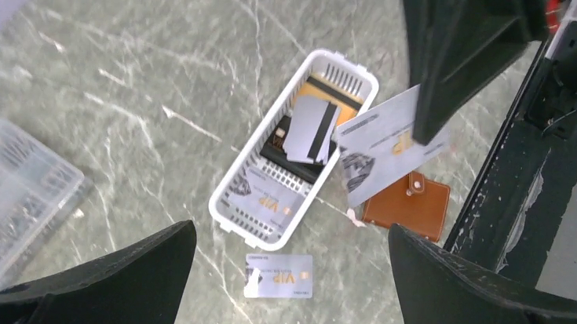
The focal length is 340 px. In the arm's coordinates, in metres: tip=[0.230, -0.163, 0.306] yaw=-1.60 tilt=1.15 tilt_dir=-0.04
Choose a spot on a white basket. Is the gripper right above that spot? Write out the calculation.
White basket: pixel (325, 63)
Going straight down, the gripper lands at: (291, 264)
Error right in the image ≈ 0.041 m
Error up in the image ≈ 0.272 m
Image right, in the arm's axes = (cos(yaw), sin(yaw)) = (cos(-1.60), sin(-1.60)) = (-0.029, -1.000)
Image up, in the arm's axes = (-sin(yaw), cos(yaw)) = (1.000, -0.029)
Move = error right · image right + error up · image up = 0.041 · (-0.029, -1.000) + 0.272 · (1.000, -0.029) = (0.271, -0.049) m
Goal = tip + move = (0.230, -0.163) + (0.271, -0.049) = (0.501, -0.212) m
Length of the move = √(0.271² + (-0.049)²) = 0.275 m
Lined up (within 0.02 m)? 0.275 ≥ 0.02, so no
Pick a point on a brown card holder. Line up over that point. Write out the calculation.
Brown card holder: pixel (410, 204)
Going straight down, the gripper lands at: (291, 264)
Error right in the image ≈ 0.155 m
Error up in the image ≈ 0.079 m
Image right, in the arm's axes = (cos(yaw), sin(yaw)) = (cos(-1.60), sin(-1.60)) = (-0.029, -1.000)
Image up, in the arm's axes = (-sin(yaw), cos(yaw)) = (1.000, -0.029)
Move = error right · image right + error up · image up = 0.155 · (-0.029, -1.000) + 0.079 · (1.000, -0.029) = (0.075, -0.157) m
Goal = tip + move = (0.230, -0.163) + (0.075, -0.157) = (0.305, -0.320) m
Length of the move = √(0.075² + (-0.157)²) = 0.174 m
Lined up to begin with (within 0.02 m)? 0.174 ≥ 0.02, so no
